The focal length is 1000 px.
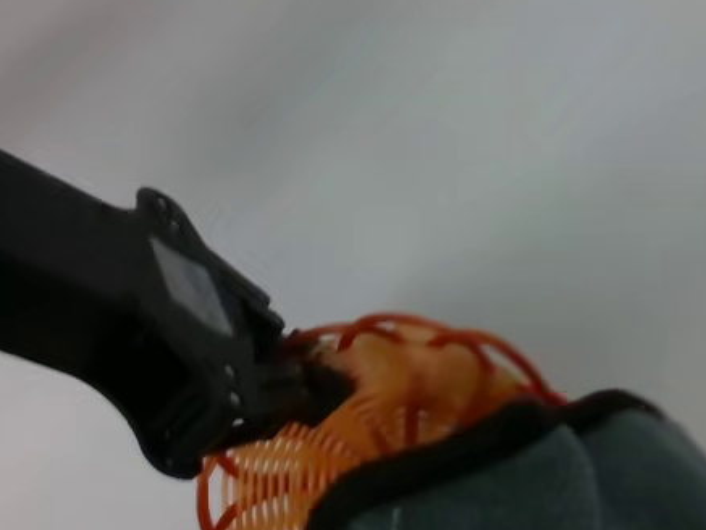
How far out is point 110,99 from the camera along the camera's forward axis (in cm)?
51.4

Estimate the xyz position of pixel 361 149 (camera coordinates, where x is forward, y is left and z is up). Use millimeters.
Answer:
(440, -4, 51)

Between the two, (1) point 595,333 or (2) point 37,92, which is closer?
(1) point 595,333

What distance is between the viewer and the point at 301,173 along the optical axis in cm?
44.6

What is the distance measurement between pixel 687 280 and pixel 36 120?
33.5cm

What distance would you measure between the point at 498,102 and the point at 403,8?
0.075 m

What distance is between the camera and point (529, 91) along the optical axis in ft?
1.398

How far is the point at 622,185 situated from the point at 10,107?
0.324 m

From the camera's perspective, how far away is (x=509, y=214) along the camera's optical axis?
0.404 m

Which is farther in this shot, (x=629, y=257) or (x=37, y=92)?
(x=37, y=92)

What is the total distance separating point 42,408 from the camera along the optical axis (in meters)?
0.446

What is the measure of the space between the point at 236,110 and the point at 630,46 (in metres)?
0.182

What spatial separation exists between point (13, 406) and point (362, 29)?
0.236 metres

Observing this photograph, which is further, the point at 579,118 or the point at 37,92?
the point at 37,92

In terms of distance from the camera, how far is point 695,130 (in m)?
0.400

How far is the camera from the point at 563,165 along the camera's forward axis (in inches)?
16.00

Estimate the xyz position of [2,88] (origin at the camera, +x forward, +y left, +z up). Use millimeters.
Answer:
(539, 191, 97)

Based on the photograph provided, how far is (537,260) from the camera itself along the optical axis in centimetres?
39.4

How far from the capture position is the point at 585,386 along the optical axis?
37.3cm

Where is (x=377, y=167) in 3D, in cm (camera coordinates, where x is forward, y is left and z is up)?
(43.3, -1.1, 4.2)

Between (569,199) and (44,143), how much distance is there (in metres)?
0.275
